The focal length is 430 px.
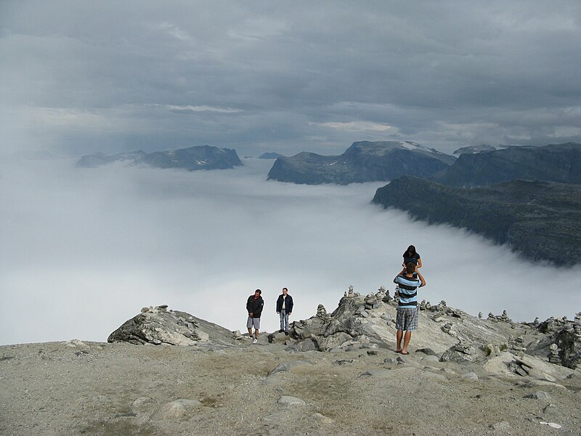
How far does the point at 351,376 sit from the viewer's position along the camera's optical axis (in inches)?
513

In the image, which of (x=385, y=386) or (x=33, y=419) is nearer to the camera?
(x=33, y=419)

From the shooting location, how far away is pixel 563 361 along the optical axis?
21234 mm

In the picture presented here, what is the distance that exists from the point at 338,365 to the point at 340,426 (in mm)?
5415

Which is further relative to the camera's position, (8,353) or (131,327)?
(131,327)

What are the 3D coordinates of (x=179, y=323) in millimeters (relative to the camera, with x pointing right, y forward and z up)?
(-6371, 24688, -5997)

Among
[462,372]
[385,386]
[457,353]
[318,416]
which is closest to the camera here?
[318,416]

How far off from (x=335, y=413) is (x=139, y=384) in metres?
5.92

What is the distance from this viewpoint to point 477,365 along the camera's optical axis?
16.1 meters

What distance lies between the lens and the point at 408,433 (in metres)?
8.87

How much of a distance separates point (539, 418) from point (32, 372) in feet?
45.5

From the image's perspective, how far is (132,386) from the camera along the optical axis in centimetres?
1227

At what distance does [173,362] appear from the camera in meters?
15.0

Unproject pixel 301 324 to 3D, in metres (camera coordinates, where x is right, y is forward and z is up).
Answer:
(0.82, 31.50, -7.76)

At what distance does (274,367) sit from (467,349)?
29.9 feet

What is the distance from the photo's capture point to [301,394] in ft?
37.3

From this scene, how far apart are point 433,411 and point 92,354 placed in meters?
12.2

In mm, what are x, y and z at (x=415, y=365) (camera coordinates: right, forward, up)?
(4255, 14758, -5049)

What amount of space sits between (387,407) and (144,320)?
53.1 ft

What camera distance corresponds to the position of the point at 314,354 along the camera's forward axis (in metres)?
17.9

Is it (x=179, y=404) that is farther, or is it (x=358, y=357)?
(x=358, y=357)

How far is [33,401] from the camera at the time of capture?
10.9 meters

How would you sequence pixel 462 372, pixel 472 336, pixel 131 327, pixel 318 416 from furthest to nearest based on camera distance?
pixel 472 336 > pixel 131 327 > pixel 462 372 > pixel 318 416
